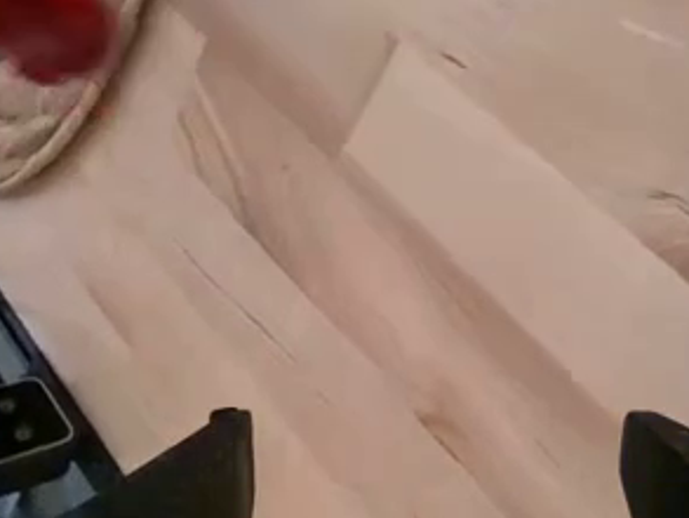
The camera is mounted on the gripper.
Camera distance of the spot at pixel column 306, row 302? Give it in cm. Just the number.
27.8
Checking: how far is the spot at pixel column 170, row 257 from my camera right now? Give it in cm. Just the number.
32.5
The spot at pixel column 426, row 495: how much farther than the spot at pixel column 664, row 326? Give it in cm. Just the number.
5.4
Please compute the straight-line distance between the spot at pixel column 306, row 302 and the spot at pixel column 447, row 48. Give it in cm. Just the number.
10.1
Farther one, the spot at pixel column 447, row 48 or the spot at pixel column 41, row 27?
spot at pixel column 447, row 48
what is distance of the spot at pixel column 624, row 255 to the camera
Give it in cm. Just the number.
20.2
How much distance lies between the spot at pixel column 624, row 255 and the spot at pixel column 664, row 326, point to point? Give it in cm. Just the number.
2.1
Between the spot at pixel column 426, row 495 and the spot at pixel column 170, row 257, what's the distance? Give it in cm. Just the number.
14.8
